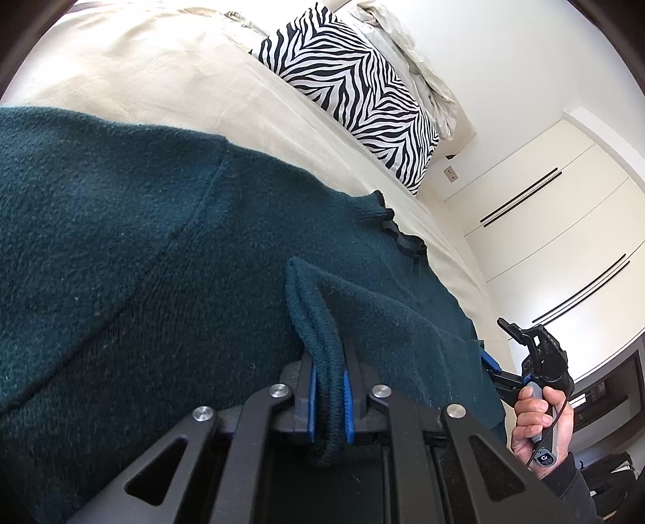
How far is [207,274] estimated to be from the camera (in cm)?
9.7

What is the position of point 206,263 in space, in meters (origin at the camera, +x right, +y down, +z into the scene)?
(-0.049, -0.006, 0.098)

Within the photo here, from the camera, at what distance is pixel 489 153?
1576 millimetres

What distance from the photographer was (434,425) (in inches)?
2.39

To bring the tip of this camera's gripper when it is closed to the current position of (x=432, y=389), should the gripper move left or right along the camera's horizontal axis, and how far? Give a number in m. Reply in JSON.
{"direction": "right", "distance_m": 0.099}

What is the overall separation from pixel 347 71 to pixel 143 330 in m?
0.682

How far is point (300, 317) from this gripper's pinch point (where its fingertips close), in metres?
0.022

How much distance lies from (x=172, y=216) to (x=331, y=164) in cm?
20.6

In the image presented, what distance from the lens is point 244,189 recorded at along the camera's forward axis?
132 millimetres

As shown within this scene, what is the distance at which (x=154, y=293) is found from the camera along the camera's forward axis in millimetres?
78

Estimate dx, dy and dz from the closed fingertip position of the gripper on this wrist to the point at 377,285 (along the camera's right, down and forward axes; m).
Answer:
(0.048, -0.028, 0.070)

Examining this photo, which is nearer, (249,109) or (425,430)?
(425,430)

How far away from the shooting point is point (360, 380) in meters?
0.084

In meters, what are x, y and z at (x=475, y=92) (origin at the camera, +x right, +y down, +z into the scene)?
(1.220, -1.448, 1.221)

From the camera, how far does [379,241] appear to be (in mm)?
236

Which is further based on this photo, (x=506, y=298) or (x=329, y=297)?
(x=506, y=298)

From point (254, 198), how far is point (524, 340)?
0.396 m

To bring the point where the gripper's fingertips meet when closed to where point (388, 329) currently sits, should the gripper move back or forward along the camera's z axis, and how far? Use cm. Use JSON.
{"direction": "forward", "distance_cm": 3.4}

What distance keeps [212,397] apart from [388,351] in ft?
0.393

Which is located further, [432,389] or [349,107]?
[349,107]

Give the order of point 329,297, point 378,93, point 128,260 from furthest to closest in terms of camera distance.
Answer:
1. point 378,93
2. point 329,297
3. point 128,260

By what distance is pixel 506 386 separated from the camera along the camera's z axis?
29.2 cm

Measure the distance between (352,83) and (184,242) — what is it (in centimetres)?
62.9

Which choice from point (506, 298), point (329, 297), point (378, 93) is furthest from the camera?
point (506, 298)

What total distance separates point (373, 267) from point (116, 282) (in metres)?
0.185

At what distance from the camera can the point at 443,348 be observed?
8.65 inches

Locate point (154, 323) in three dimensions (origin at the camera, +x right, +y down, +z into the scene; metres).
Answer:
(-0.061, 0.017, 0.075)
